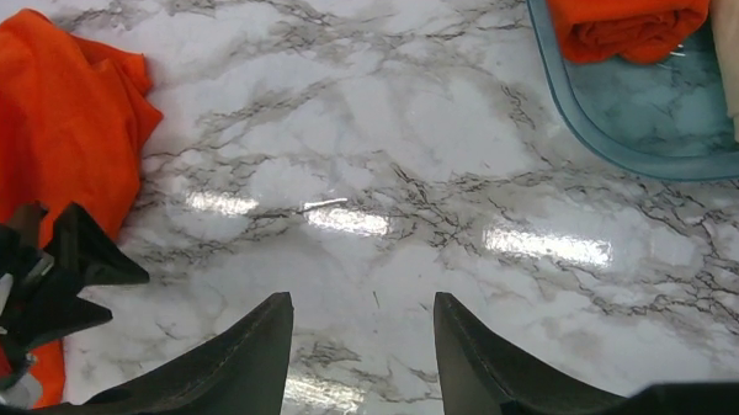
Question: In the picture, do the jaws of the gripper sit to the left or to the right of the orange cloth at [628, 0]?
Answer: left

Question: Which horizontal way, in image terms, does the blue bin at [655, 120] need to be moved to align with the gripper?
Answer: left

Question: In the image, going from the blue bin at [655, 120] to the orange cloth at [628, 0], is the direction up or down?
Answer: up

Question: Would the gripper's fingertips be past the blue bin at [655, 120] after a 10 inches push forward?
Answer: yes

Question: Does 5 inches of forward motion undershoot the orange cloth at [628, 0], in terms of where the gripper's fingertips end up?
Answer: yes

